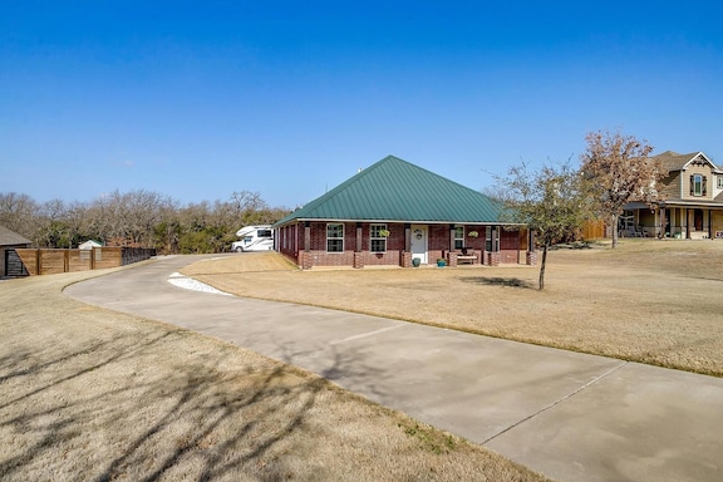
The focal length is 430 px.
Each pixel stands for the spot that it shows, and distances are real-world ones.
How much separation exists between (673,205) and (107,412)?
38855mm

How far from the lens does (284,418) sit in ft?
13.8

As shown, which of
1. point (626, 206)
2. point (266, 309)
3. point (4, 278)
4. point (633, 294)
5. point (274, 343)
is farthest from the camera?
point (626, 206)

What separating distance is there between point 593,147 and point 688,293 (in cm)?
2383

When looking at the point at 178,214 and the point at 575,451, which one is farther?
the point at 178,214

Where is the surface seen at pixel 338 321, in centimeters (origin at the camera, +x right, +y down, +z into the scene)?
(-47, 167, 881)

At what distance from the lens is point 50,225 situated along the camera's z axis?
153 ft

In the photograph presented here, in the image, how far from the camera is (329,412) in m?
4.33

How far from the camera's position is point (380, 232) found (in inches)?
914

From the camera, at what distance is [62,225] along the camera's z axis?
4719 cm

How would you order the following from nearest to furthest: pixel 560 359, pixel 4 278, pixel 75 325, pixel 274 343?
pixel 560 359 < pixel 274 343 < pixel 75 325 < pixel 4 278

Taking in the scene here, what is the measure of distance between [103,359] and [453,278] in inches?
564

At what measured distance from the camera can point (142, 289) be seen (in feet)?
50.5

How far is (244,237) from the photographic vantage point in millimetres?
43201

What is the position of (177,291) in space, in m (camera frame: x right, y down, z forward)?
(-6.17, 1.72, 14.62)

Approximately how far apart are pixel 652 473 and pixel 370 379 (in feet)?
9.83

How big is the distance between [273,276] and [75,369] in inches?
535

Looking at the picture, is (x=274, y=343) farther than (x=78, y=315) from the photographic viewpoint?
No

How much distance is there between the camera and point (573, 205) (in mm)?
13001

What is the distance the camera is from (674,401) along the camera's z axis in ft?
14.5

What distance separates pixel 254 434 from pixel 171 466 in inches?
27.5

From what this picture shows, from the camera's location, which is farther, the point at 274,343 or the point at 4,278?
the point at 4,278

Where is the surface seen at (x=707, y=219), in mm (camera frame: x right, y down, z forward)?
(29570, -1865, 35445)
